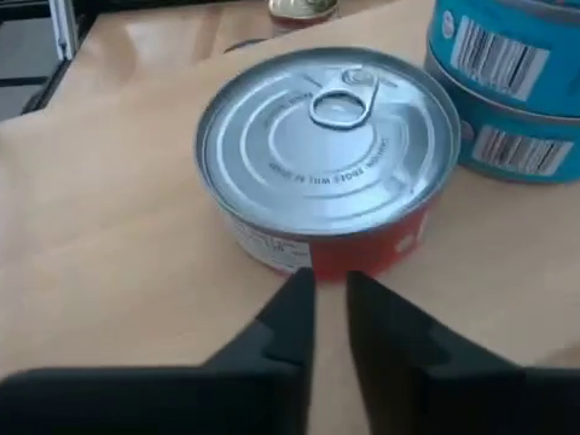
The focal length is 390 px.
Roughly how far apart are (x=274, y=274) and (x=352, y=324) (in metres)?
0.046

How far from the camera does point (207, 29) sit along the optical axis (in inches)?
20.23

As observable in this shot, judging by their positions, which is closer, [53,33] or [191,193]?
[191,193]

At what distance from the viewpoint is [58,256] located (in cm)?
15.0

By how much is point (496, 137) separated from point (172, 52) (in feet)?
1.501

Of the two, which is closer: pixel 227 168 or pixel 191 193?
pixel 227 168

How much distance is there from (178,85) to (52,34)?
0.439 meters

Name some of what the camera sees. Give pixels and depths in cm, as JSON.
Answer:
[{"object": "red-sided tin", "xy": [328, 157], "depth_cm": 11.1}]

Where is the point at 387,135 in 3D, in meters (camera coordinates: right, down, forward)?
(0.028, -0.024, 0.113)

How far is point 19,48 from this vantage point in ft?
7.808

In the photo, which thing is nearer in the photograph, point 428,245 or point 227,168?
point 227,168

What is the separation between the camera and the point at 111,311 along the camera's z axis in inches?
5.28

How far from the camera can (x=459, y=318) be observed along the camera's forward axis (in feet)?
0.392

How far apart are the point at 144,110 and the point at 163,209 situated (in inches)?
2.61

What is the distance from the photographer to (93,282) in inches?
5.57

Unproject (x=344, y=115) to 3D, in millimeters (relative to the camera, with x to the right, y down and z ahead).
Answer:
(17, -31, 118)

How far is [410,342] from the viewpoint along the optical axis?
0.066m

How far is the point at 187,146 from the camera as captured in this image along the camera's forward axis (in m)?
0.177
